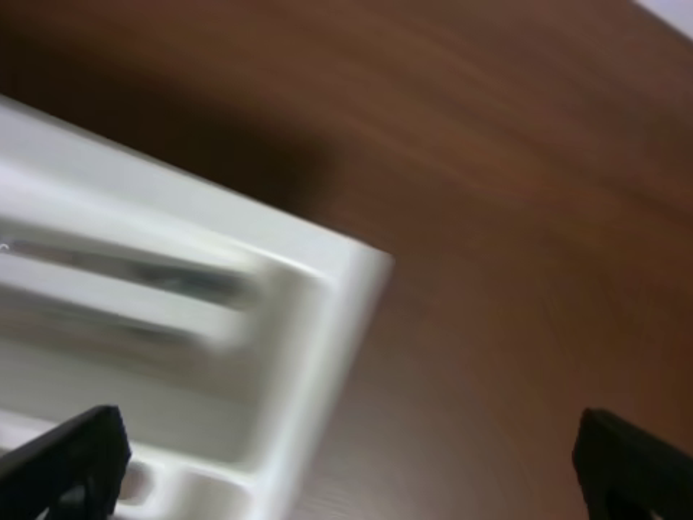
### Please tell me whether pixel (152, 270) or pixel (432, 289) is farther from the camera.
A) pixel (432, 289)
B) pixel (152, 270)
A

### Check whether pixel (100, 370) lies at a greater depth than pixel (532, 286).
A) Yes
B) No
B

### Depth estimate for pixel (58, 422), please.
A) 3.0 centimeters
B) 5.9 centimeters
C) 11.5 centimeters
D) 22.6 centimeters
D

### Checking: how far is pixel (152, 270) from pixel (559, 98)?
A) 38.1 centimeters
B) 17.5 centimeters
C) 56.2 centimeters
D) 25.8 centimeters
D

